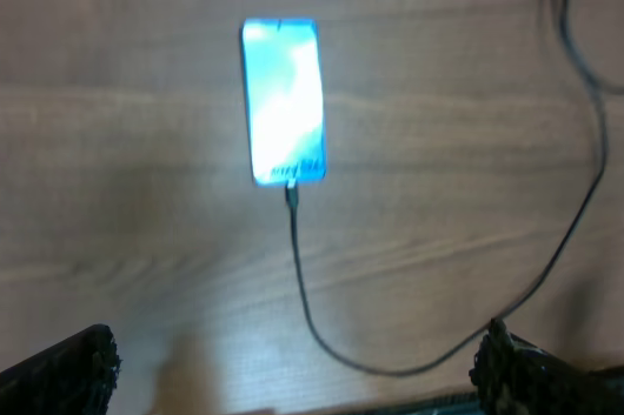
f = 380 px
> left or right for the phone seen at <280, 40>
left
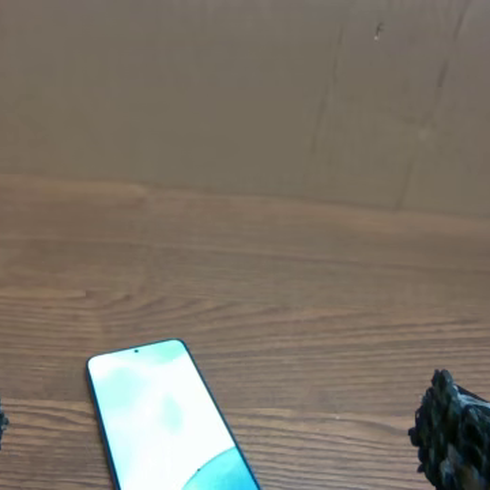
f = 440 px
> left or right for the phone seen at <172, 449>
left
